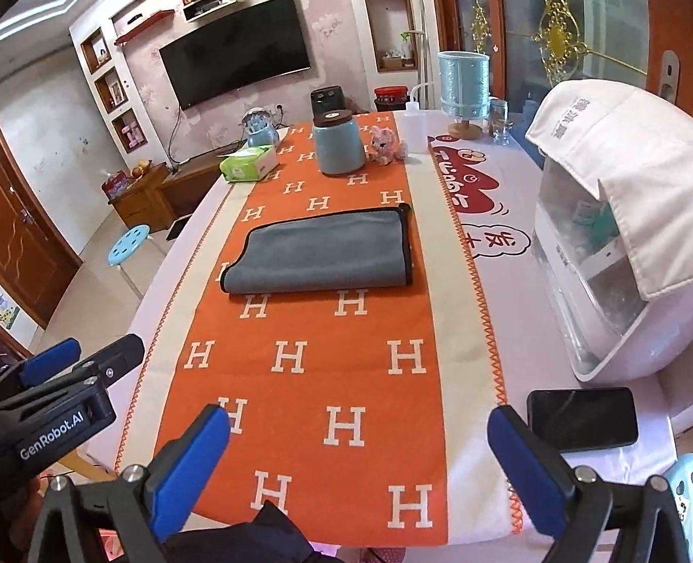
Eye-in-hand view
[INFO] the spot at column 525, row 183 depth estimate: 23 in
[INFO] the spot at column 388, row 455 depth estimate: 11 in
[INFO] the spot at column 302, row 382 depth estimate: 14 in
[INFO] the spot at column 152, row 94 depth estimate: 75 in
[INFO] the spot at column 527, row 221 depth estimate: 19 in
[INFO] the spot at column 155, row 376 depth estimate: 16 in
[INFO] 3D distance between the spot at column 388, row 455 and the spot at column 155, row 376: 15 in
